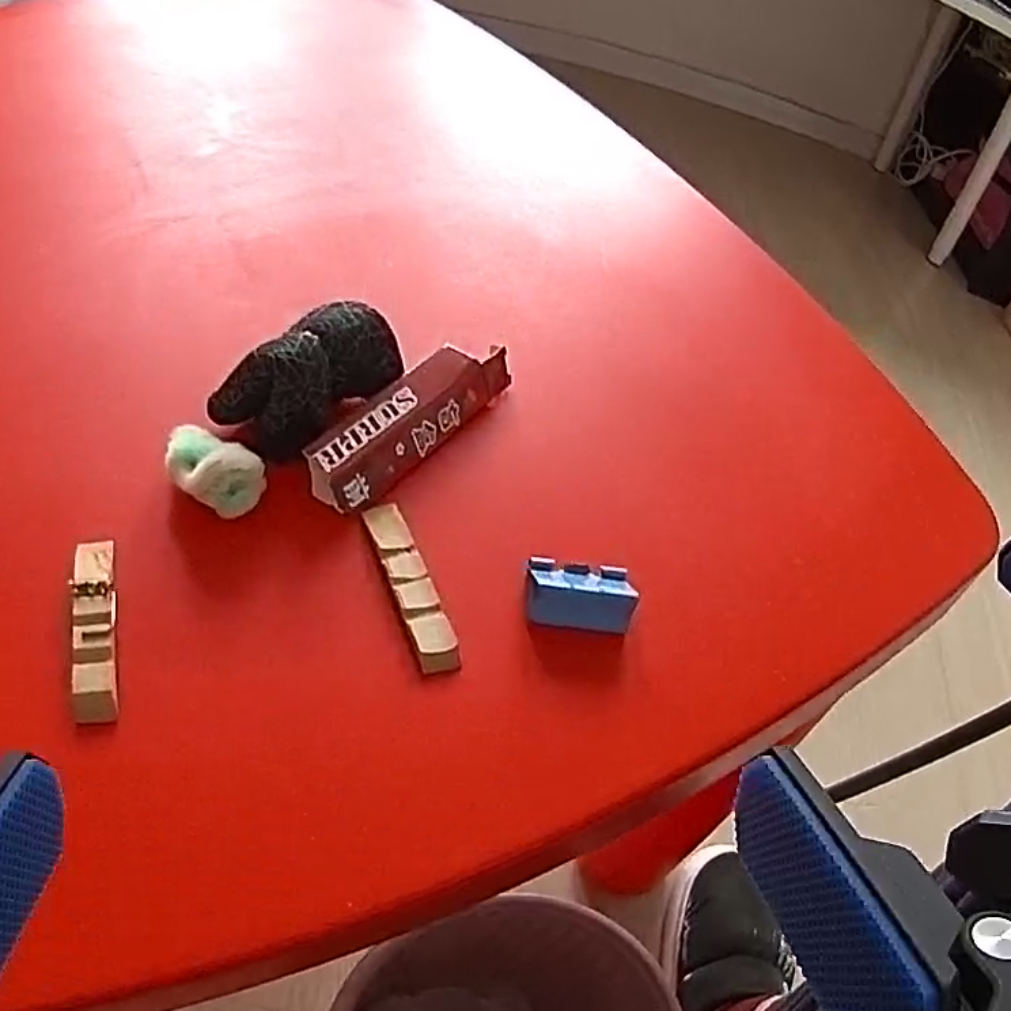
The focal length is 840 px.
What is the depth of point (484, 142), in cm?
44.3
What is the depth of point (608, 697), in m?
0.236
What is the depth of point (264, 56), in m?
0.497
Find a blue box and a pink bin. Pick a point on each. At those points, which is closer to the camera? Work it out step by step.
Blue box: pixel (590, 598), depth ~ 24.2 cm
Pink bin: pixel (605, 1008), depth ~ 47.0 cm
Comparison: 24.2 < 47.0
Closer: blue box
